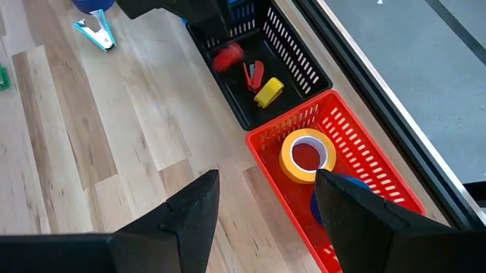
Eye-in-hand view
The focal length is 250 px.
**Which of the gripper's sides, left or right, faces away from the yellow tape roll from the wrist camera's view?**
left

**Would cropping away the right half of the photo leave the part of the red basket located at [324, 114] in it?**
no

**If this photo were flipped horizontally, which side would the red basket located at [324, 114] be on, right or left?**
left

